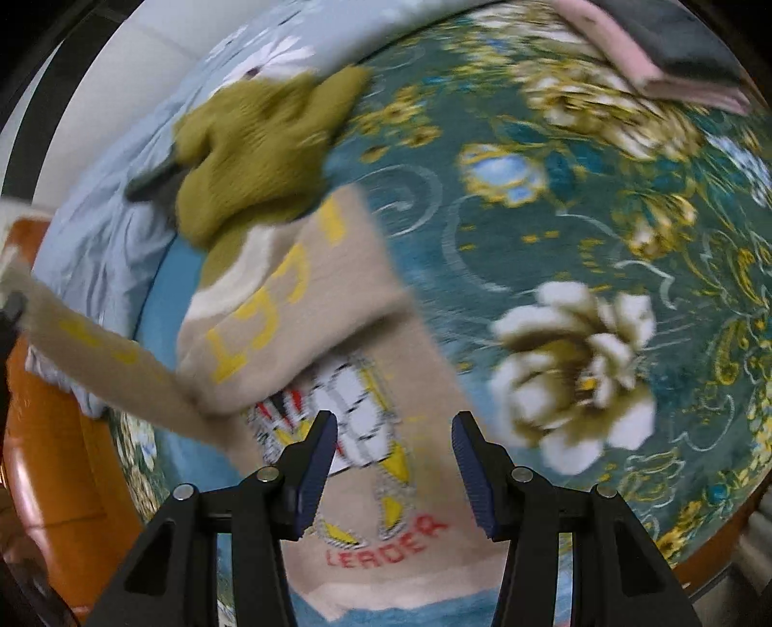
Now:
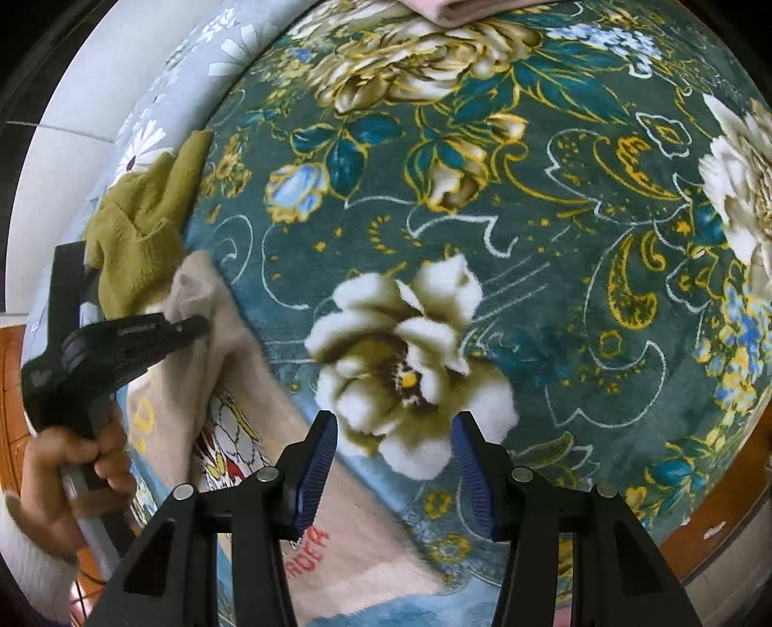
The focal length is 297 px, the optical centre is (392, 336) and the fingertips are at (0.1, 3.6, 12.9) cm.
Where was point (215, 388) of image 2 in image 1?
[339, 346]
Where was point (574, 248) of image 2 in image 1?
[708, 318]
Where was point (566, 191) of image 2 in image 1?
[710, 275]
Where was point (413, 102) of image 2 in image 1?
[619, 151]
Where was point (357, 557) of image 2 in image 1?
[475, 549]
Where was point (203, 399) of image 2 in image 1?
[313, 354]
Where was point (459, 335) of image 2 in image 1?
[632, 357]
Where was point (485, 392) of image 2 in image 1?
[639, 406]
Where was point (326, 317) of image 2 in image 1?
[525, 307]
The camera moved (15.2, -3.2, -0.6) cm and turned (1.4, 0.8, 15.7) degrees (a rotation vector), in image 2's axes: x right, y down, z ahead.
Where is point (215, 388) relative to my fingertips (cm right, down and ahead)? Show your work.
In image 1: (339, 346)
Lens distortion: too large to triangulate
Depth by eye ≈ 28.2 cm
Right of the camera ≈ -19.6 cm
Down from the camera ≈ 5.7 cm
From the fingertips = (right, down, depth) - fingertips = (-19.6, 5.7, 28.2) - (0.1, 3.6, 12.9) = (-19.7, 2.1, 15.3) cm
Would closing now pinch that exact spot? no
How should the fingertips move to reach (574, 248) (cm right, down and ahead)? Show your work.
In image 1: (708, 318)
Lens distortion: too large to triangulate
Depth by eye ≈ 16.1 cm
Right of the camera ≈ 11.8 cm
Down from the camera ≈ -5.8 cm
From the fingertips = (right, down, depth) - fingertips = (11.8, -5.8, 16.1) - (0.1, 3.6, 12.9) = (11.7, -9.4, 3.2) cm
Would closing now pinch that exact spot? no
